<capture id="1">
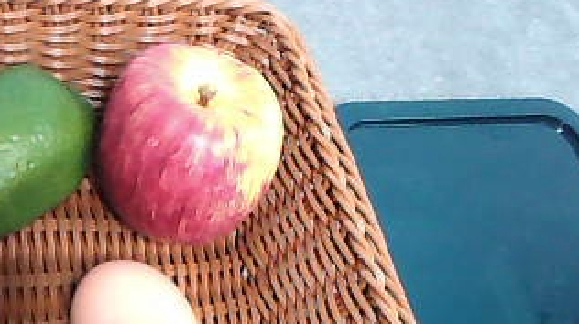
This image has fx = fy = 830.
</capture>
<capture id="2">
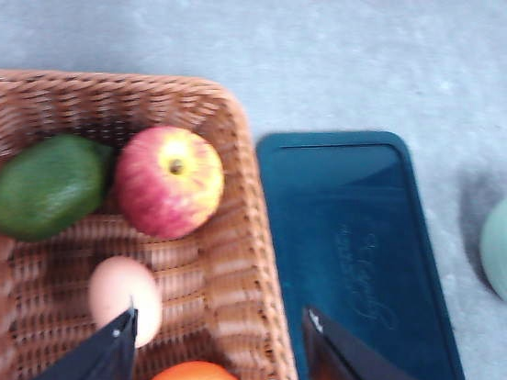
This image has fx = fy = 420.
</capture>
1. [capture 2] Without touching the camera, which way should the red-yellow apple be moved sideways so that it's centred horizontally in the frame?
Right.
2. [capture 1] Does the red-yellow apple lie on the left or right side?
Left.
